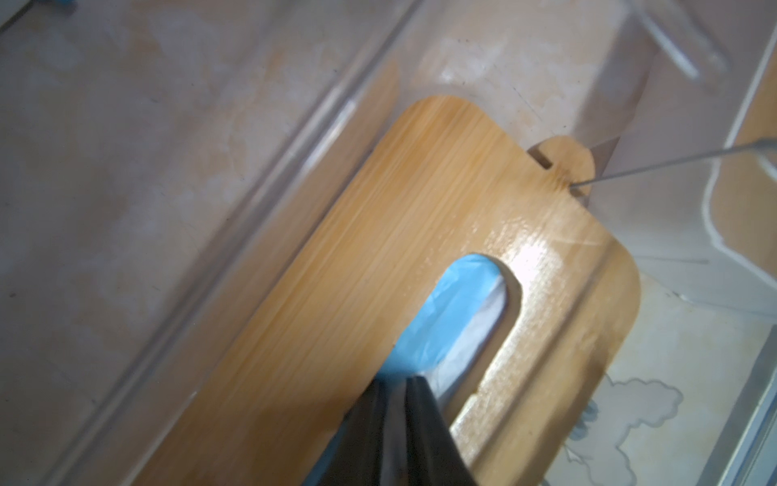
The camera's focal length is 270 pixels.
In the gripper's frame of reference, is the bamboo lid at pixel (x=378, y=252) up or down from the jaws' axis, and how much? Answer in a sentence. You'd move 4.6cm up.
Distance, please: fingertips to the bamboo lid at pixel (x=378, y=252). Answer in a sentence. I estimate 4.8cm.
